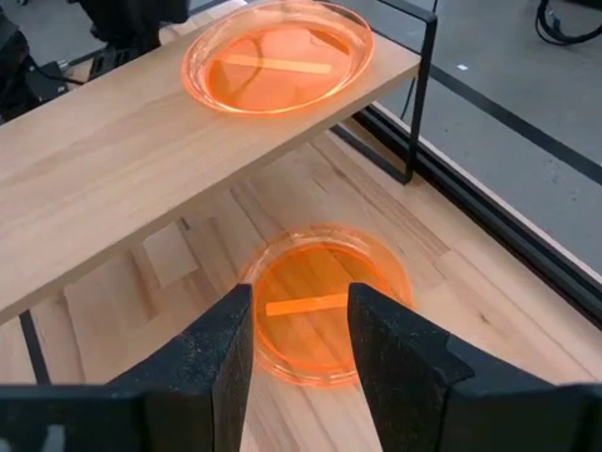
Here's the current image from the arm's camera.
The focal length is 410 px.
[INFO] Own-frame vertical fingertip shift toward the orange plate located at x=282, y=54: Up
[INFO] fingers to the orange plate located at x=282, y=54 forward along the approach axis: 287 mm
